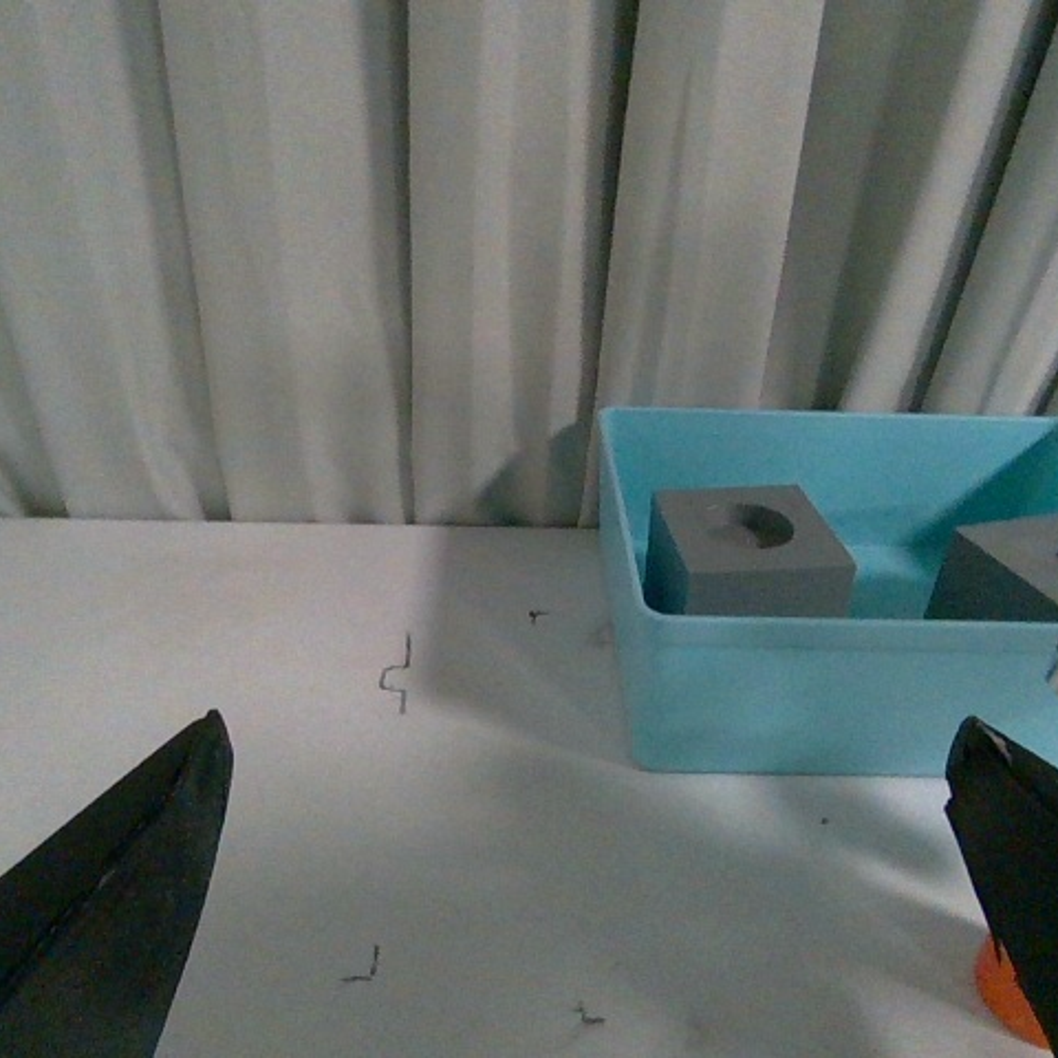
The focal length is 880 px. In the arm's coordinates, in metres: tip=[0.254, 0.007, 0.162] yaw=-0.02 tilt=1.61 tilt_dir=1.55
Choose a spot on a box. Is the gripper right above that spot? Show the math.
Box: at (748, 710)
Going straight down, the gripper lands: below the picture
Gap right in the picture ≈ 0.119 m
Gap up in the picture ≈ 0.249 m
Picture right, in the arm's axes = (cos(yaw), sin(yaw)) = (cos(-0.02), sin(-0.02)) = (1.000, -0.020)
Picture up, in the arm's axes = (-sin(yaw), cos(yaw)) = (0.020, 1.000)
Move = gap right × picture right + gap up × picture up = 0.119 × (1.000, -0.020) + 0.249 × (0.020, 1.000) = (0.124, 0.247) m
Target = tip + move = (0.254, 0.007) + (0.124, 0.247) = (0.378, 0.254) m
Length of the move = √(0.124² + 0.247²) = 0.276 m
Lined up (within 0.02 m)? 0.276 ≥ 0.02, so no
